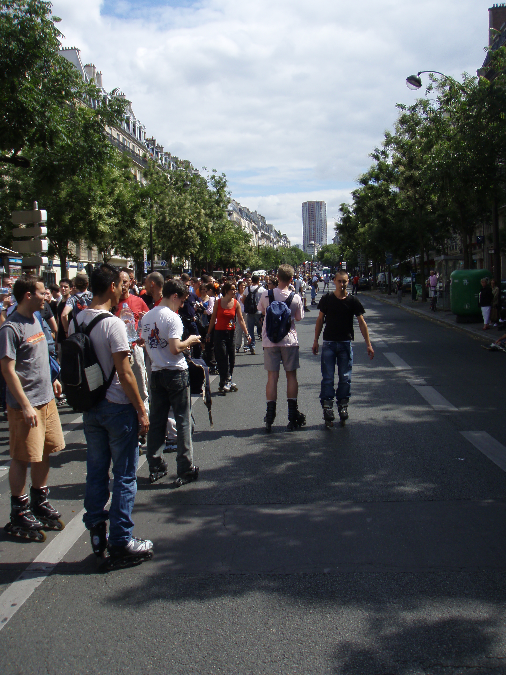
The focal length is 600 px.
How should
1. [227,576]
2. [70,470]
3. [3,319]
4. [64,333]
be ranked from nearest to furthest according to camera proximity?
1. [227,576]
2. [70,470]
3. [3,319]
4. [64,333]

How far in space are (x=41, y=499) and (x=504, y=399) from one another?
250 inches

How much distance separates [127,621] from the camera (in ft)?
9.84

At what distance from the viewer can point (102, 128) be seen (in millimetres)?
13094

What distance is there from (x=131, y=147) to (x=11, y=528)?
62930 mm

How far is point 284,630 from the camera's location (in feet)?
9.45

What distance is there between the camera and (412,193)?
31.4 m

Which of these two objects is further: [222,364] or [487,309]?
[487,309]

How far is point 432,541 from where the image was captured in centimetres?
382

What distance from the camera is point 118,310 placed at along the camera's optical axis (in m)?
6.44

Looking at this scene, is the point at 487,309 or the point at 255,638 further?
the point at 487,309

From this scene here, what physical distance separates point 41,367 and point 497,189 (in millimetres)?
15314

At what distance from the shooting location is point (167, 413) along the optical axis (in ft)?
17.3

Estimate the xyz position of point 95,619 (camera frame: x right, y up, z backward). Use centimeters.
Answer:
(-80, -143, -304)

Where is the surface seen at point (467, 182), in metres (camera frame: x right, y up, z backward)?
(5.77, 4.16, -16.08)

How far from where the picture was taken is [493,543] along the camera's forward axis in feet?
12.4

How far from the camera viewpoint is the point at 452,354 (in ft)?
42.8

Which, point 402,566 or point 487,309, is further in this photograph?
point 487,309

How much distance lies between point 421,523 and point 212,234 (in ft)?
158

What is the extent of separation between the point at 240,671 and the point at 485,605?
133 cm

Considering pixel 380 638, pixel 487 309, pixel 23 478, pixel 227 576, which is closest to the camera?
pixel 380 638

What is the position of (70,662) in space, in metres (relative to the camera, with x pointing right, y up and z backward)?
(-0.82, -1.46, -2.69)

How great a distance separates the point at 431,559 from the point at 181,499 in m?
2.02
